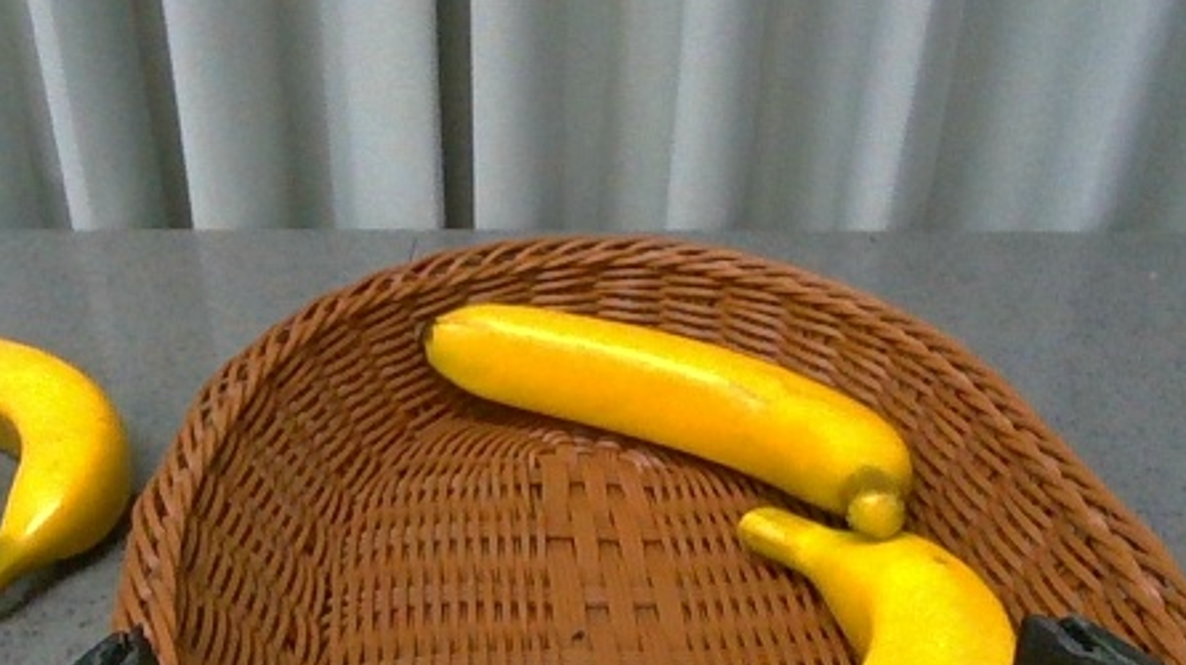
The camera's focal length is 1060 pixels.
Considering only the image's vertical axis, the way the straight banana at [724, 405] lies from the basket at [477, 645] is up.
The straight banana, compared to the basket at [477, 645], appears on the right side in the image.
